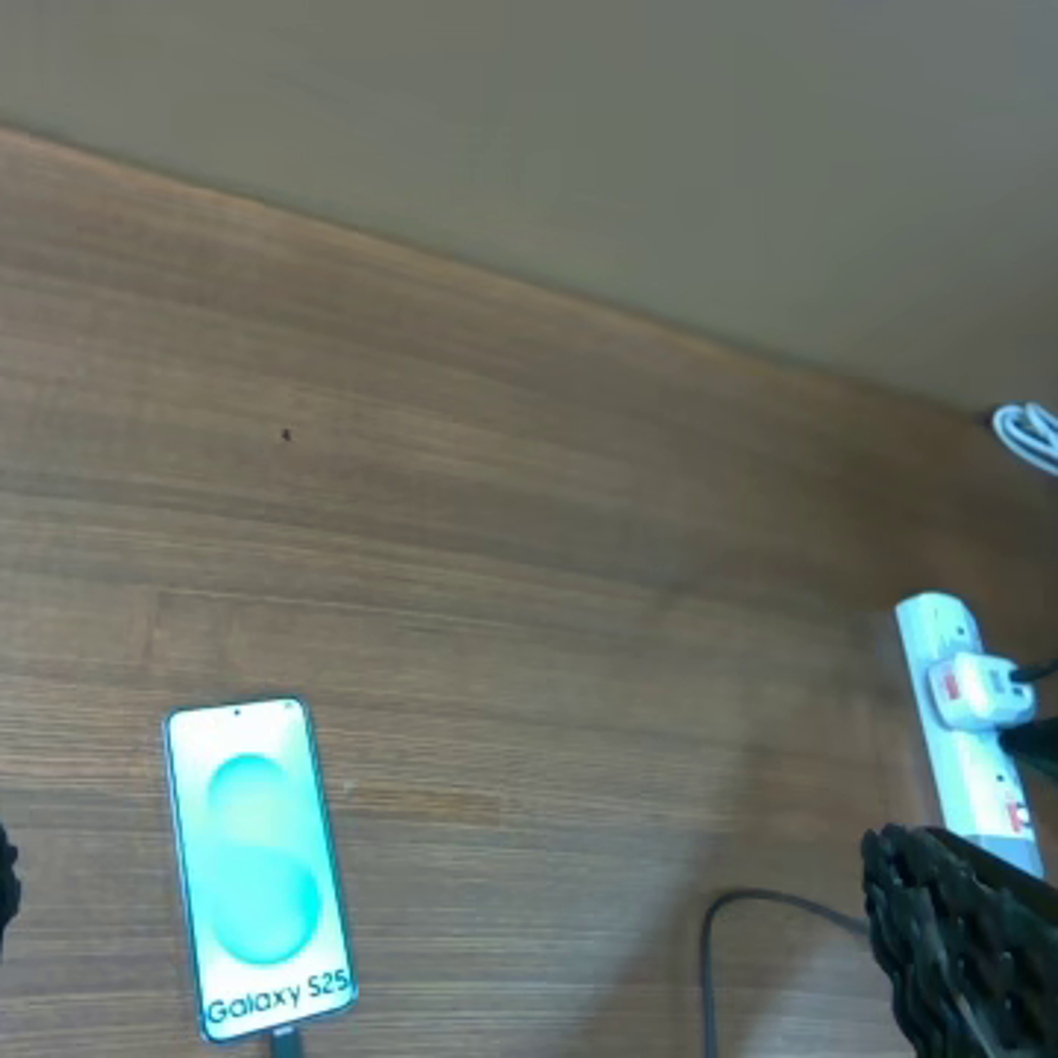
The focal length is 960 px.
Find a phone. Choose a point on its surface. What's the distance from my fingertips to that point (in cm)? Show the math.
Where the fingertips would meet: at (445, 868), depth: about 9.5 cm
Phone: at (271, 965), depth: about 42.0 cm
Forward = object depth - fingertip depth = 42.0 - 9.5 = 32.5 cm
Right of the fingertips: about -8.0 cm
Down from the fingertips: about 15.9 cm
Total distance = sqrt(forward^2 + right^2 + down^2) = sqrt(32.5^2 + (-8.0)^2 + 15.9^2) = 37.1 cm
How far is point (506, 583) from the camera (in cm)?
57.1
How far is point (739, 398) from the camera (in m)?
0.739
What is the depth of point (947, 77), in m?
0.554
